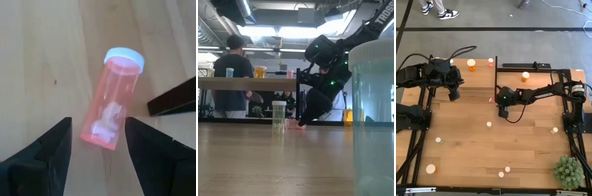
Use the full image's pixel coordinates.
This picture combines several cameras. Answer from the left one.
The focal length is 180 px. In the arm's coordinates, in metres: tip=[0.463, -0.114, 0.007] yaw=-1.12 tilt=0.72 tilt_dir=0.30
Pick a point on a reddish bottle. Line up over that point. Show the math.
Reddish bottle: pixel (109, 101)
Going straight down, the gripper lands at: (101, 125)
Offset right in the picture ≈ 0.005 m
Offset up in the picture ≈ 0.015 m
Picture right, in the arm's axes = (cos(yaw), sin(yaw)) = (cos(-1.12), sin(-1.12)) = (0.436, -0.900)
Picture up, in the arm's axes = (-sin(yaw), cos(yaw)) = (0.900, 0.436)
Move = offset right * picture right + offset up * picture up = 0.005 * (0.436, -0.900) + 0.015 * (0.900, 0.436) = (0.016, 0.002) m
Target = tip + move = (0.463, -0.114) + (0.016, 0.002) = (0.479, -0.112) m
Distance to move = sqrt(0.016^2 + 0.002^2) = 0.016 m
Lined up to begin with (within 0.02 m)? 0.016 < 0.02, so yes
